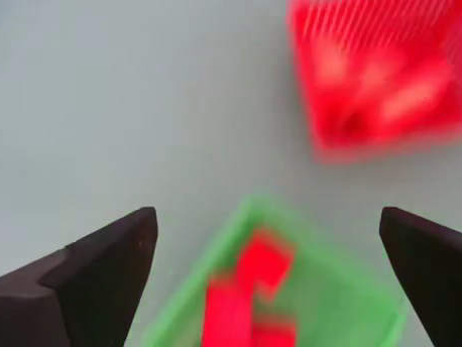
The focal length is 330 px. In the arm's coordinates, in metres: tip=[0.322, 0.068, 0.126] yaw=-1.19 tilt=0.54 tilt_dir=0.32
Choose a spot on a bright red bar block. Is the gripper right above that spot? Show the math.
Bright red bar block: pixel (264, 261)
Where the gripper would land: (248, 228)
Gap right in the picture ≈ 0.009 m
Gap up in the picture ≈ -0.021 m
Picture right, in the arm's axes = (cos(yaw), sin(yaw)) = (cos(-1.19), sin(-1.19)) = (0.372, -0.928)
Picture up, in the arm's axes = (-sin(yaw), cos(yaw)) = (0.928, 0.372)
Move = gap right × picture right + gap up × picture up = 0.009 × (0.372, -0.928) + (-0.021) × (0.928, 0.372) = (-0.016, -0.016) m
New position = tip + move = (0.322, 0.068) + (-0.016, -0.016) = (0.306, 0.052) m
Length of the move = √((-0.016)² + (-0.016)²) = 0.023 m
Lined up (within 0.02 m)? 0.023 ≥ 0.02, so no
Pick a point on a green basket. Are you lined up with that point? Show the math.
Green basket: pixel (348, 312)
Where the gripper would land: (248, 228)
Gap right in the picture ≈ 0.071 m
Gap up in the picture ≈ -0.059 m
Picture right, in the arm's axes = (cos(yaw), sin(yaw)) = (cos(-1.19), sin(-1.19)) = (0.372, -0.928)
Picture up, in the arm's axes = (-sin(yaw), cos(yaw)) = (0.928, 0.372)
Move = gap right × picture right + gap up × picture up = 0.071 × (0.372, -0.928) + (-0.059) × (0.928, 0.372) = (-0.028, -0.088) m
New position = tip + move = (0.322, 0.068) + (-0.028, -0.088) = (0.294, -0.020) m
Length of the move = √((-0.028)² + (-0.088)²) = 0.092 m
Lined up (within 0.02 m)? 0.092 ≥ 0.02, so no
